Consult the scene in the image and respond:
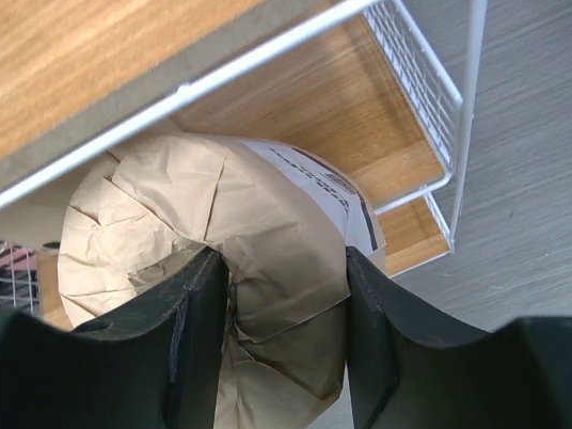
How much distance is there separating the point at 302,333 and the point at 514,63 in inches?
19.16

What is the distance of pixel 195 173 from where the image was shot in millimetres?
131

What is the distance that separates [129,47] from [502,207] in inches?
17.33

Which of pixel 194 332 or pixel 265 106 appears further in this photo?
pixel 265 106

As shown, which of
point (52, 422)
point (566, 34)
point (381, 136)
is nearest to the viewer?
point (52, 422)

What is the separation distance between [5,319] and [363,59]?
0.26 m

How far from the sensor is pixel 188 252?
129 millimetres

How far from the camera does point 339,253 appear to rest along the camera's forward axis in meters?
0.13

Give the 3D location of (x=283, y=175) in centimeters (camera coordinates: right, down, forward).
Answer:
(-0.1, -1.3, 13.5)

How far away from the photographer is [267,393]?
0.13 metres

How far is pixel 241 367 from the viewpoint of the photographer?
13.0 centimetres

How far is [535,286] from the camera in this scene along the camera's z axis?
415 millimetres

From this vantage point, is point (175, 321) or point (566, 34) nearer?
point (175, 321)

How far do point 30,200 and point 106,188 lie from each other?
0.07 metres

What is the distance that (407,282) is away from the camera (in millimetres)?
459

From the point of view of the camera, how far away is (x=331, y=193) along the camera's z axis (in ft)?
0.47

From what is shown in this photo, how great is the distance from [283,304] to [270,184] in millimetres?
37

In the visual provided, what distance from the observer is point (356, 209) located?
14.7 cm

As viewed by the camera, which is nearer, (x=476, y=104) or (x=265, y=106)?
(x=265, y=106)

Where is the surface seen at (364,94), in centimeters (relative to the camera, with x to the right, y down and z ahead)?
(4.8, -7.3, 25.2)

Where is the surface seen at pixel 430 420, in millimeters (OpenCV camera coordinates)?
(21, 30, 61)

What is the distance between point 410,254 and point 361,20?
0.27m

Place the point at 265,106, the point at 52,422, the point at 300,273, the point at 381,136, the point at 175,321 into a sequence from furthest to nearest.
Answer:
the point at 265,106, the point at 381,136, the point at 300,273, the point at 175,321, the point at 52,422
